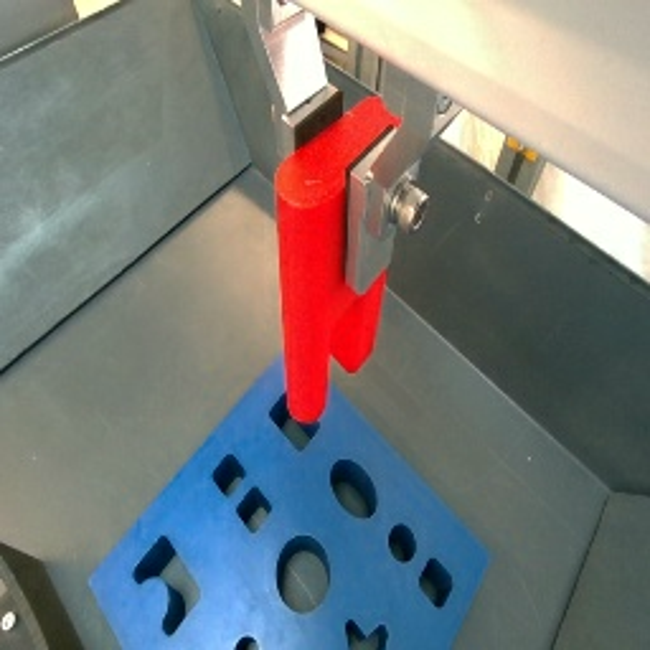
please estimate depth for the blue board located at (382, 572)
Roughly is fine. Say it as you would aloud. thirty-one centimetres
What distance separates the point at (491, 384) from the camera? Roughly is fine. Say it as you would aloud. forty-four centimetres
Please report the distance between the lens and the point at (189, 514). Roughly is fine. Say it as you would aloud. thirty-three centimetres
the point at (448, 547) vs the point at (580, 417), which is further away the point at (580, 417)
